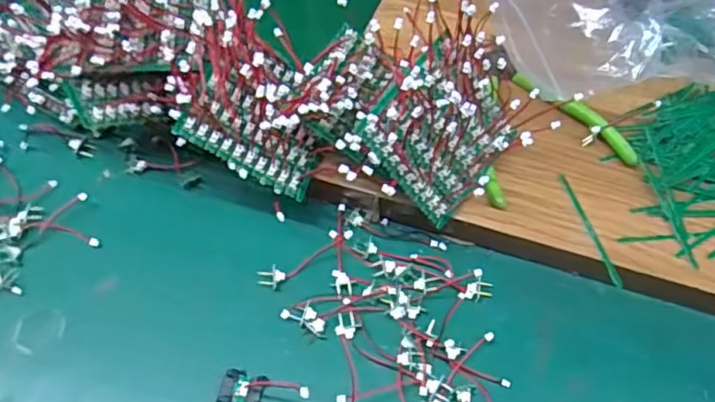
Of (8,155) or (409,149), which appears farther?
(8,155)

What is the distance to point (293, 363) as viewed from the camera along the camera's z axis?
1.204 ft

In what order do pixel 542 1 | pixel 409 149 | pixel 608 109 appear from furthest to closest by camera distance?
pixel 542 1, pixel 608 109, pixel 409 149

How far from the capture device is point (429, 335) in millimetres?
362

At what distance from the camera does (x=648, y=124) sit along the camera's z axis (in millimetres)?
411

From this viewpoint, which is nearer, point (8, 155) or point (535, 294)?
point (535, 294)

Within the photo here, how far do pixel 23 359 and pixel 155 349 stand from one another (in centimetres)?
7.4

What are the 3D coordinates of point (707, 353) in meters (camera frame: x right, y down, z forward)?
(0.216, 0.094, 0.348)

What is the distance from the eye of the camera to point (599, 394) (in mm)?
341

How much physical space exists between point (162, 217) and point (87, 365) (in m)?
0.10

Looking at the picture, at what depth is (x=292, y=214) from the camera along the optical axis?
1.386 feet

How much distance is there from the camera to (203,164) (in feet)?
1.48

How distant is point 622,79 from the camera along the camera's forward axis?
40.4 cm

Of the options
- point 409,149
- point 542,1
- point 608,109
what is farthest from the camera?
point 542,1

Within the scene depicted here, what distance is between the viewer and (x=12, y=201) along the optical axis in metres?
0.44

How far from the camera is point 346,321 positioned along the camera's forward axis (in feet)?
1.23

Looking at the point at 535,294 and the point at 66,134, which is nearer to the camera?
the point at 535,294

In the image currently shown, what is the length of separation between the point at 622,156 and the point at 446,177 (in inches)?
4.98

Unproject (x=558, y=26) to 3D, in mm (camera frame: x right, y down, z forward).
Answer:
(155, -133, 468)

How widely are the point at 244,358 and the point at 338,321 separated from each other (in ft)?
0.19

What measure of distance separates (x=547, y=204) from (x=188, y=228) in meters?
0.23

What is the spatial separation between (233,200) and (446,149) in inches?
6.07

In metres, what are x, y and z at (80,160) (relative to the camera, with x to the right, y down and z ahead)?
(-0.188, -0.026, 0.462)
